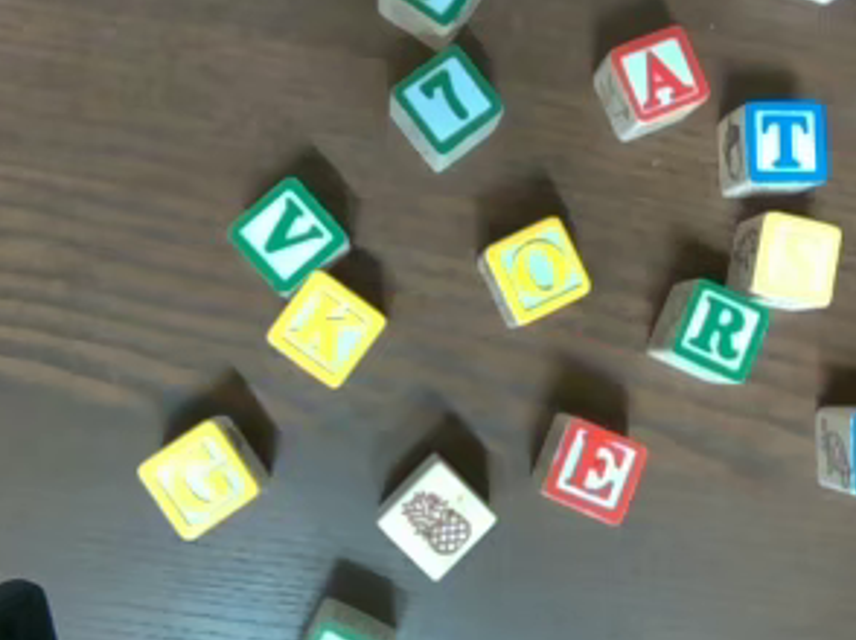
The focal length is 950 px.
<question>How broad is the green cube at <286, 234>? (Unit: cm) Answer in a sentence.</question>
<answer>The true width of the green cube at <286, 234> is 3.0 centimeters.</answer>
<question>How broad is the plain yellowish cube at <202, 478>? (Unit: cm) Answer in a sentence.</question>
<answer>The true width of the plain yellowish cube at <202, 478> is 3.4 centimeters.</answer>
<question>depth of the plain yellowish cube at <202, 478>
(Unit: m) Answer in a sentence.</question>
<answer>The plain yellowish cube at <202, 478> sits 0.314 meters from the camera.</answer>
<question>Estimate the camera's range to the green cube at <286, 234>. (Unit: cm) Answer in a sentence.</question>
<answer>Along the camera's viewing axis, the green cube at <286, 234> is 32.2 centimeters out.</answer>
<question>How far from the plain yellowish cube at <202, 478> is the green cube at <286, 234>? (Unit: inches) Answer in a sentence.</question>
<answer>The real-world distance between the green cube at <286, 234> and the plain yellowish cube at <202, 478> is approximately 3.4 inches.</answer>
